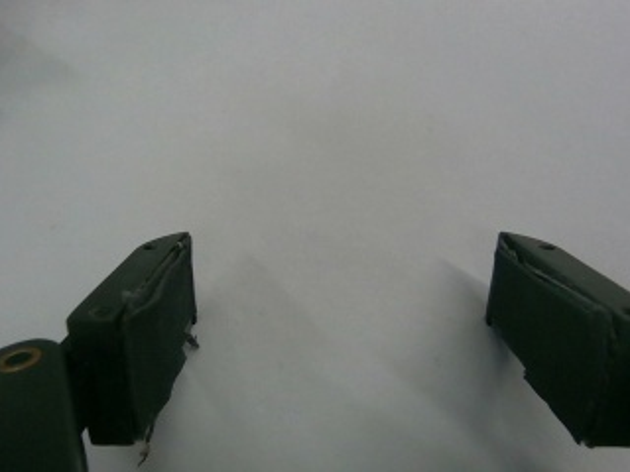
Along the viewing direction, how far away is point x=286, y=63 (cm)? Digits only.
14.7
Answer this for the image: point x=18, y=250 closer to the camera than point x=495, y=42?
yep
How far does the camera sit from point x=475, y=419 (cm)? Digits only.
9.4
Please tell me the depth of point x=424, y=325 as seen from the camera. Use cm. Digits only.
10.4
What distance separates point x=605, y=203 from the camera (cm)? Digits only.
12.3
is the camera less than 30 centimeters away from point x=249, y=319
yep
